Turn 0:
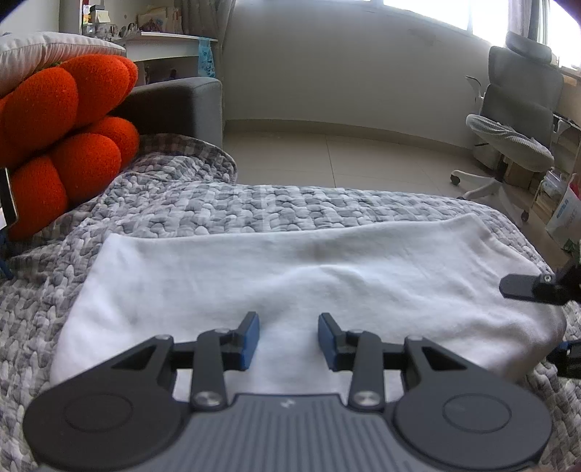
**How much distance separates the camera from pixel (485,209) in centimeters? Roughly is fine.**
33

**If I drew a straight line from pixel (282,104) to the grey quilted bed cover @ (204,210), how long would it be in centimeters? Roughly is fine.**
180

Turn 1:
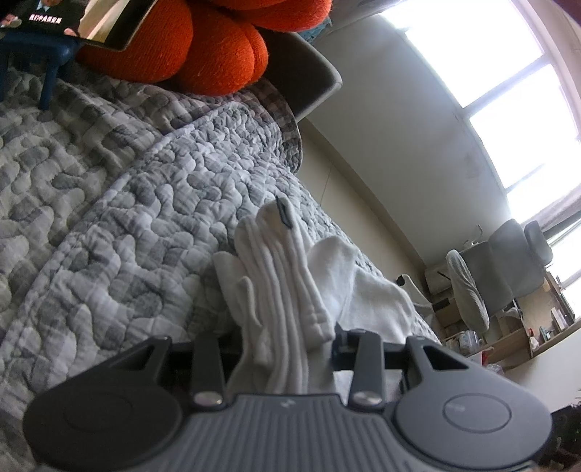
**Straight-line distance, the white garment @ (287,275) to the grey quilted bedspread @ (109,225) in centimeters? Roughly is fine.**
10

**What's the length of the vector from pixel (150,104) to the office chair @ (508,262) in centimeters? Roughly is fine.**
192

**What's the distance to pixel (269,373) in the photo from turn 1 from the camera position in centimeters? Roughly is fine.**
10

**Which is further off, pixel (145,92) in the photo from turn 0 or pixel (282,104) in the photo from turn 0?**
pixel (282,104) in the photo from turn 0

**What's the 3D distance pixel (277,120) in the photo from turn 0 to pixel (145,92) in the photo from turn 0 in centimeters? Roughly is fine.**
156

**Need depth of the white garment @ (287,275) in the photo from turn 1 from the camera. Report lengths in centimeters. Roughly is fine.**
12

